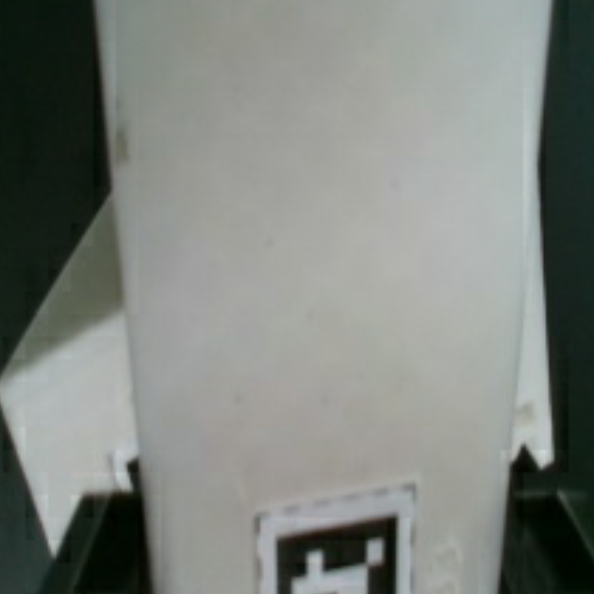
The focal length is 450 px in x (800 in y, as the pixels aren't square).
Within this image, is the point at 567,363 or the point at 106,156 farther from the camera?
the point at 567,363

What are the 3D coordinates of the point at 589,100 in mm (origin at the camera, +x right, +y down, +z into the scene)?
(160, -61, 243)

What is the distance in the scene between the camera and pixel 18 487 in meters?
0.25

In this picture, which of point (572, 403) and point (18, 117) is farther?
point (572, 403)

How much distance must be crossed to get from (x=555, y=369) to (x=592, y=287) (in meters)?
0.03

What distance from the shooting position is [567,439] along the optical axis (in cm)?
27.9

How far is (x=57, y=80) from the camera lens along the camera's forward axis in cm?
21.3

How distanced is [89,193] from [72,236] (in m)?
0.01

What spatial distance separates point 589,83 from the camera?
0.24 meters

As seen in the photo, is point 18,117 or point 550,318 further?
point 550,318

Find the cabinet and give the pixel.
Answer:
[306, 287]

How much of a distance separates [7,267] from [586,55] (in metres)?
0.31

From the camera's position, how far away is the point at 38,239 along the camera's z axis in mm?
224

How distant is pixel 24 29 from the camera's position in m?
0.21

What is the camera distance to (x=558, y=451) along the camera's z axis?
0.919ft

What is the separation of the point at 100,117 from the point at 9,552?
0.15 m

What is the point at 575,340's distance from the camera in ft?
0.88

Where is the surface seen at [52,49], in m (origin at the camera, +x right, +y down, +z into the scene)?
(-0.115, -0.065, 0.210)
